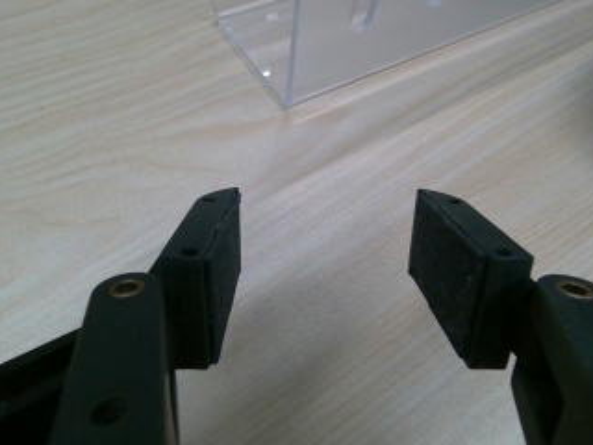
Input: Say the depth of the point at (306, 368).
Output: 11.3 centimetres
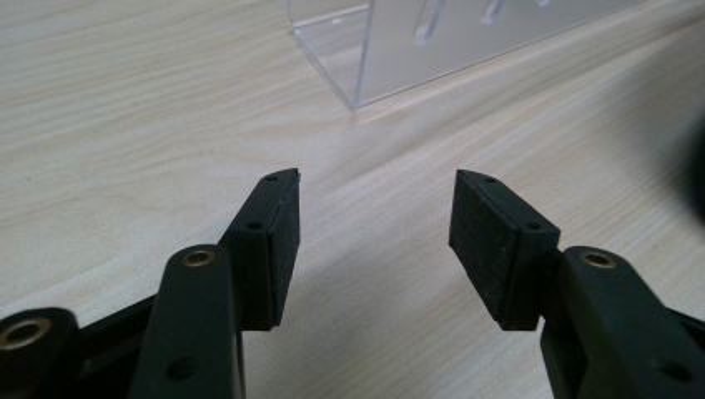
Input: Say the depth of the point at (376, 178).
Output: 14.7 centimetres
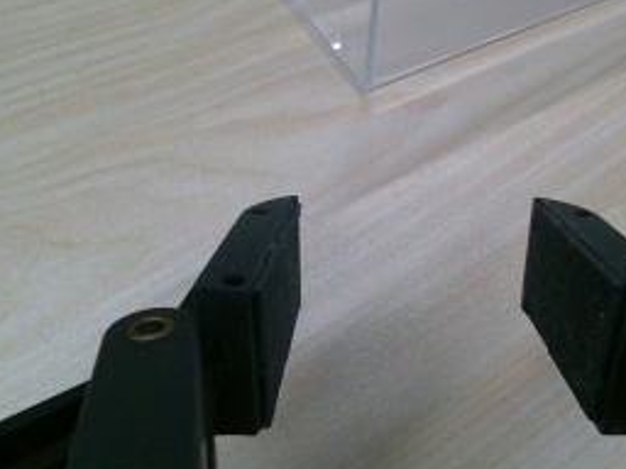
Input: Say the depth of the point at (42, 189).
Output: 14.6 centimetres
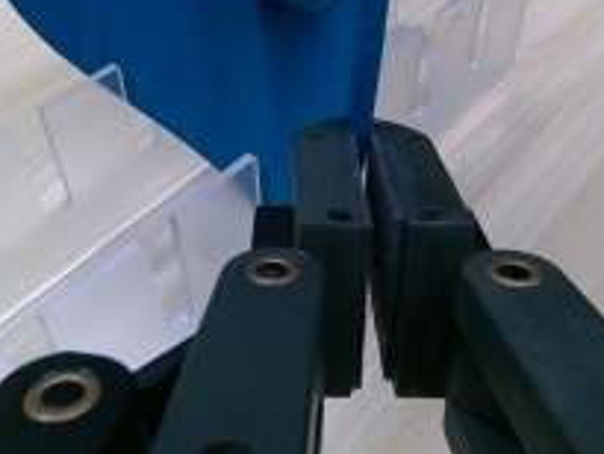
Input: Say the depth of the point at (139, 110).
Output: 20.9 centimetres
